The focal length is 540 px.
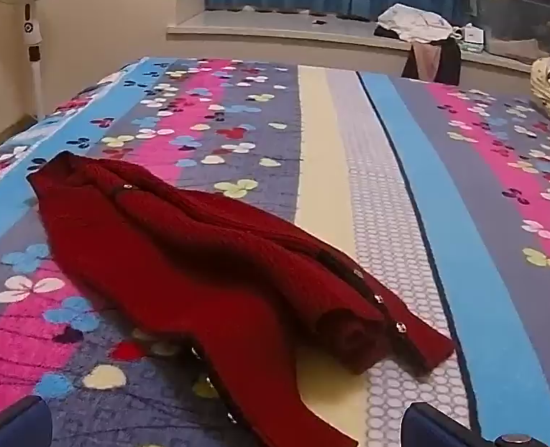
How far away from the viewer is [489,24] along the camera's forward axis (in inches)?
88.67

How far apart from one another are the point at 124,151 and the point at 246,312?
0.64 meters

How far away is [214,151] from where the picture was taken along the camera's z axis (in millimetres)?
1057

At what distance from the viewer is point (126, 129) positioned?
1146 millimetres

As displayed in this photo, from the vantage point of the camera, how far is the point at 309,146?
1121 mm

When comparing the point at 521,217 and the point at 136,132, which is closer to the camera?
the point at 521,217

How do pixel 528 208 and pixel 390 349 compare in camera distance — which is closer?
pixel 390 349

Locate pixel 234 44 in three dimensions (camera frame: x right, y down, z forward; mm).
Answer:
(-168, -792, 2281)

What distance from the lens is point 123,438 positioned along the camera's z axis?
435mm

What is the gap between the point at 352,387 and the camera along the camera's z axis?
0.51 m

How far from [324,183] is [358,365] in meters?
0.48

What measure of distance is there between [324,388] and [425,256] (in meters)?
0.33

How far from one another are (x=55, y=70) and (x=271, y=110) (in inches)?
56.59

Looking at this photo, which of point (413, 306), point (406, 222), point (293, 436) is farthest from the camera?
point (406, 222)

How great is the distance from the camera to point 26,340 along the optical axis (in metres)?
0.53

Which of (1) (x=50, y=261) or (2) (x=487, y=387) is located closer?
(2) (x=487, y=387)

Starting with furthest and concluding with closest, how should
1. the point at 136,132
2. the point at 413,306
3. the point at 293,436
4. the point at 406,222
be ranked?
the point at 136,132 > the point at 406,222 > the point at 413,306 > the point at 293,436

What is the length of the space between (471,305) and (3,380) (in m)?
0.56

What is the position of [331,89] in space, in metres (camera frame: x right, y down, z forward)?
(0.171, -0.398, 1.562)

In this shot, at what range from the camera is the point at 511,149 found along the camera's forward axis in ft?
4.21

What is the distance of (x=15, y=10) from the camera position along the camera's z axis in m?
2.05

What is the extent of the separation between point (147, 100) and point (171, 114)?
5.30 inches

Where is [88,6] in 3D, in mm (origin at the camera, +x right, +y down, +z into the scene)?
(-800, -981, 2150)
